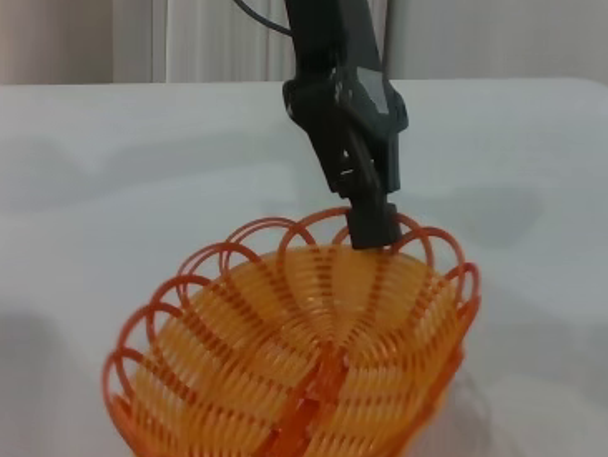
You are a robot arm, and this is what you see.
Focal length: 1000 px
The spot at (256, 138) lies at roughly 77 cm from the camera.
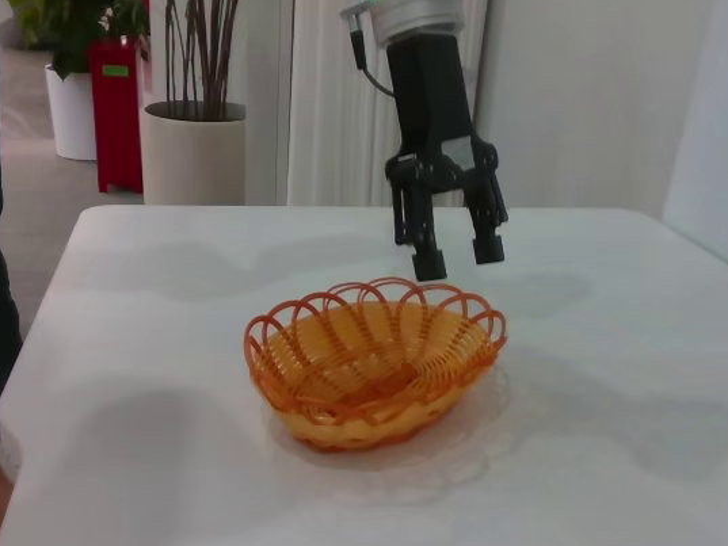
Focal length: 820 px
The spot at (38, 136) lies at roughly 410 cm from the camera.
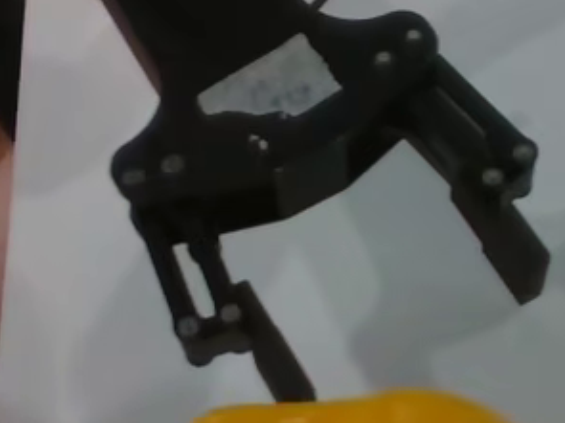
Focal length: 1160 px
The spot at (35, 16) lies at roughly 68 cm from the camera.
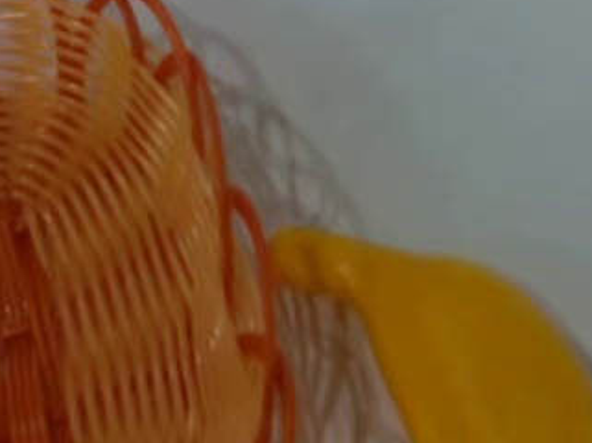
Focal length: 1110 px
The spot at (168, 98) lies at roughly 24 cm from the camera.
